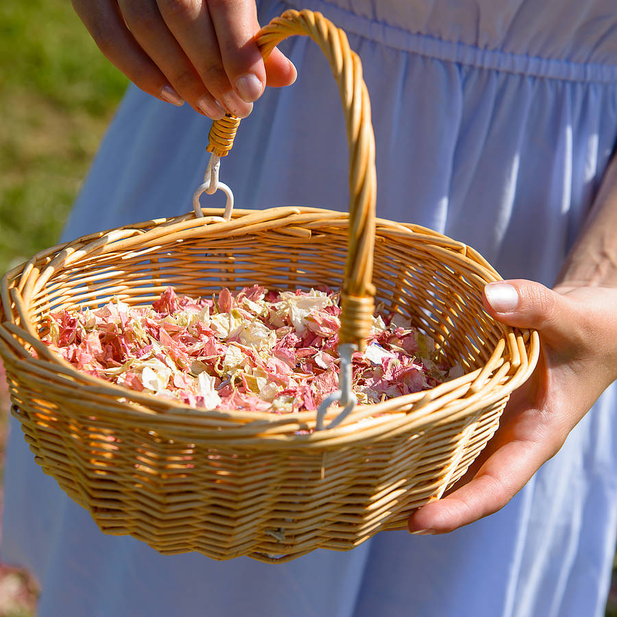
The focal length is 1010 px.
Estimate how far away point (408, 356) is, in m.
0.58
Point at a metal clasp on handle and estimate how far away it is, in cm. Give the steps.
Pixel: (342, 391)
Edges: (330, 428), (352, 343)
Apparent size = sqrt((352 - 330)^2 + (428 - 343)^2) = 88 px
Physical size ≈ 3.8 cm
Depth = focal length * physical size / apparent size = 1010 * 3.8 / 88 = 43.6 cm
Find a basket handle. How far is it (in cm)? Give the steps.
Pixel: (358, 160)
Edges: (303, 12), (363, 347)
Apparent size = sqrt((363 - 303)^2 + (347 - 12)^2) = 340 px
Physical size ≈ 15.0 cm
Depth = focal length * physical size / apparent size = 1010 * 15.0 / 340 = 44.6 cm
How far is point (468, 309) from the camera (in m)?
0.58
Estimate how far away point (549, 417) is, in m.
0.55
